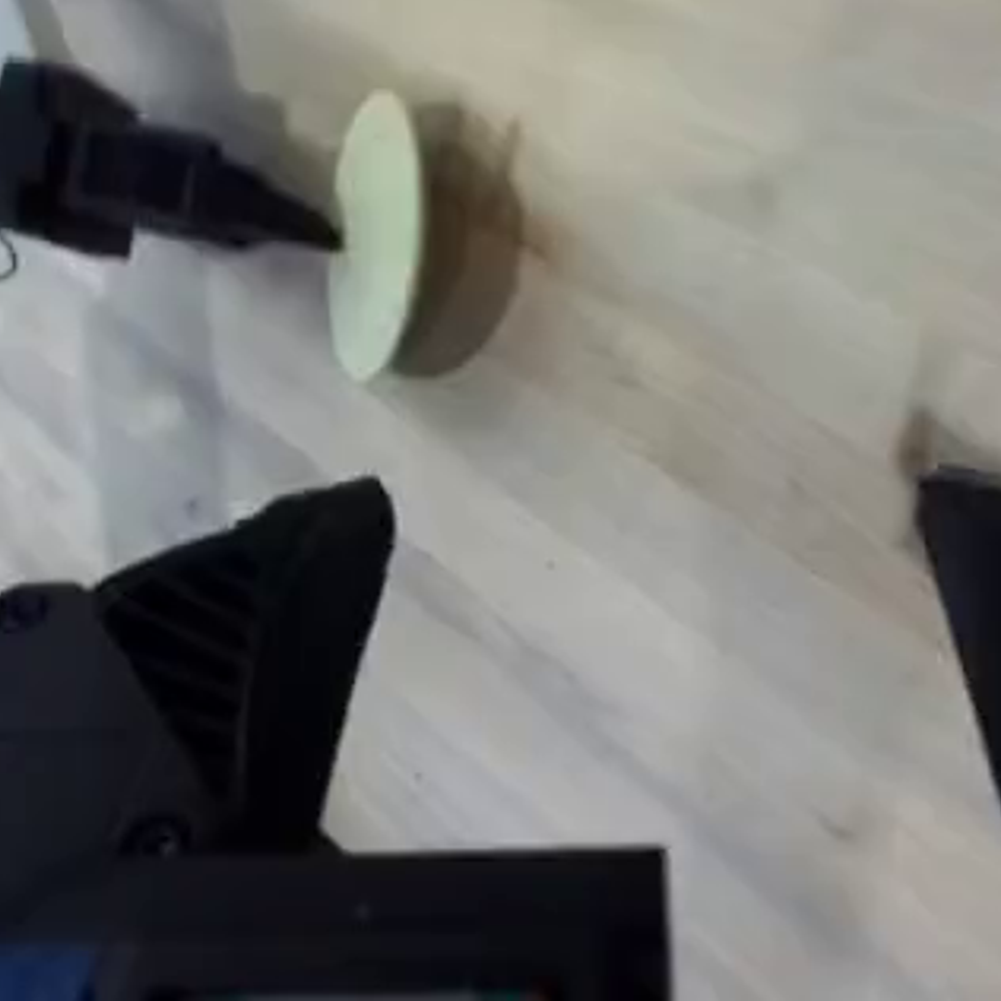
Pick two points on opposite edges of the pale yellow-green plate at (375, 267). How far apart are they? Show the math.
Real span: about 11.6 cm
Opposite edges: (376, 93), (376, 375)
Span in the image = 375 - 93 = 282 px
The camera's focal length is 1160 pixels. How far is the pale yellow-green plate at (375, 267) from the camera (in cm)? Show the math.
Depth = focal length * real span / span in the image = 1160 * 11.6 / 282 = 47.7 cm
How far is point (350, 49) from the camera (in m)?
0.503
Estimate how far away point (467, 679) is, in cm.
48.2
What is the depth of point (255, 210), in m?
0.470
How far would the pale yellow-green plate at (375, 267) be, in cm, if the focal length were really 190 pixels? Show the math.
Depth = focal length * real span / span in the image = 190 * 11.6 / 282 = 7.8 cm
